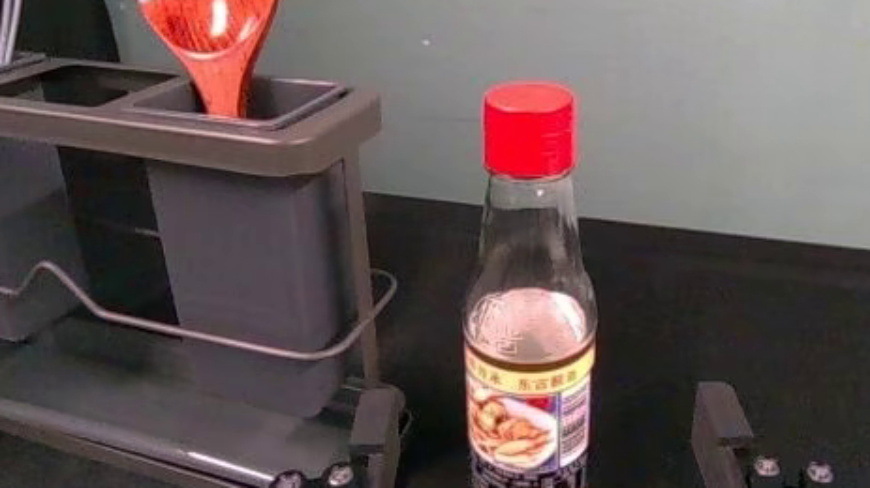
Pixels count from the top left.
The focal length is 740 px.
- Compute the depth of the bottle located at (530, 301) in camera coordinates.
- 23.9 cm
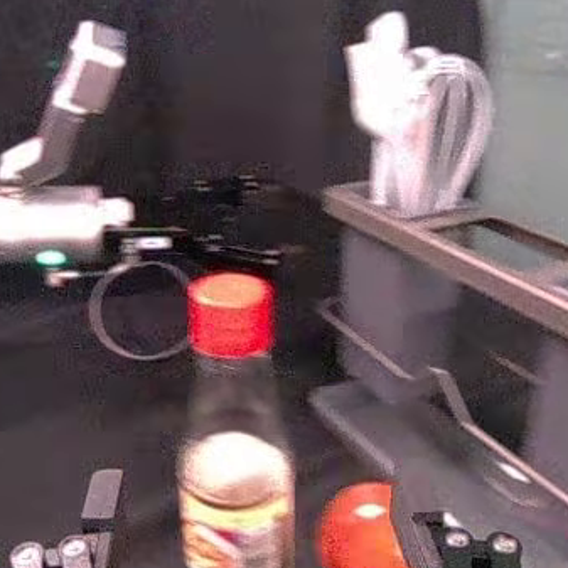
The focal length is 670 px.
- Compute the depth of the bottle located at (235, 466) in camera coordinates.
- 25.4 cm
